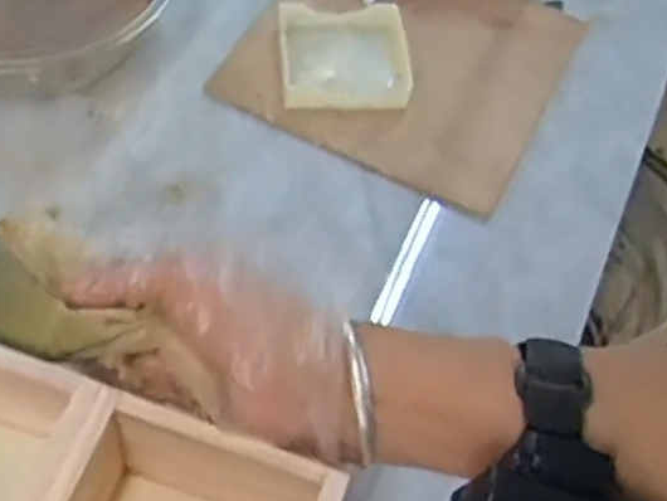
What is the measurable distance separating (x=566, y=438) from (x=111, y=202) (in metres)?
0.272

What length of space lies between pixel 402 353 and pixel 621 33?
0.336 metres

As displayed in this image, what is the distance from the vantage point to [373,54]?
581 millimetres

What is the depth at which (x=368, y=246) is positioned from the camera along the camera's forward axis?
524 millimetres

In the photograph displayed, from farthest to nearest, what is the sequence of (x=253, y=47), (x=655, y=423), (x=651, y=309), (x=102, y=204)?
(x=651, y=309) > (x=253, y=47) > (x=102, y=204) > (x=655, y=423)

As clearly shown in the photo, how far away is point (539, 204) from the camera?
1.796ft

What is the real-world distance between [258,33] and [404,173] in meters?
0.126

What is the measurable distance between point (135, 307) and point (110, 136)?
19.8cm

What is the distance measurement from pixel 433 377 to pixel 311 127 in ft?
0.707

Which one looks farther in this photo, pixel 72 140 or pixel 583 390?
pixel 72 140

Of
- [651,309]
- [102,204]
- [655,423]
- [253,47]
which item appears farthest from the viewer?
[651,309]

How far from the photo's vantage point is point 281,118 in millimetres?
554

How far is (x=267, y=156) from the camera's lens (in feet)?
1.755

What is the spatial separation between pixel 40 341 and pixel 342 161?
0.217 metres

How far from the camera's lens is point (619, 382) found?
1.211 ft

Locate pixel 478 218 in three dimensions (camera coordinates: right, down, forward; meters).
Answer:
(0.079, -0.018, 0.528)

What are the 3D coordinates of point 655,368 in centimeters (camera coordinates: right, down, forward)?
(12.0, 4.3, 37.0)

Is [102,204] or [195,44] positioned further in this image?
[195,44]

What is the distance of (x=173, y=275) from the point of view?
376mm

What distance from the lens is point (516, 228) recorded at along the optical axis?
534mm

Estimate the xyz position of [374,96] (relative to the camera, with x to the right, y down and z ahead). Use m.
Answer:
(0.024, -0.092, 0.568)

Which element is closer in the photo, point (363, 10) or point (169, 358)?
point (169, 358)

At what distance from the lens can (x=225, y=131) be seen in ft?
1.806
